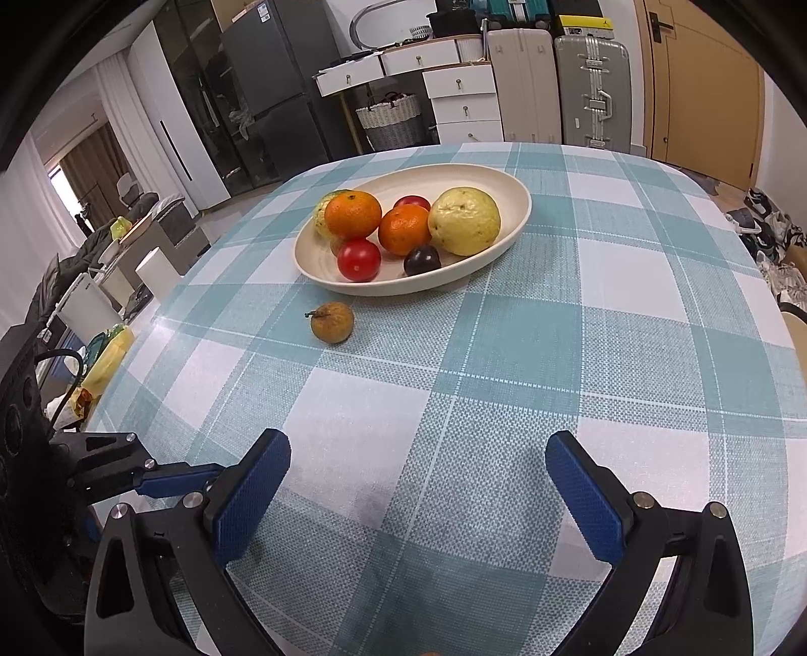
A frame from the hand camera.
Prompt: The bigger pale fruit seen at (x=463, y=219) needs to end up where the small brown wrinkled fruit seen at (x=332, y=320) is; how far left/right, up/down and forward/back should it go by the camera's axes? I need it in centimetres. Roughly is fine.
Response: 8cm left / 7cm down / 0cm back

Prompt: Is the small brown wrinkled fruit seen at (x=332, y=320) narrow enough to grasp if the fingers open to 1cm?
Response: no

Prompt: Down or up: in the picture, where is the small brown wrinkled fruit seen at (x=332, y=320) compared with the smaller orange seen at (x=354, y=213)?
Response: down

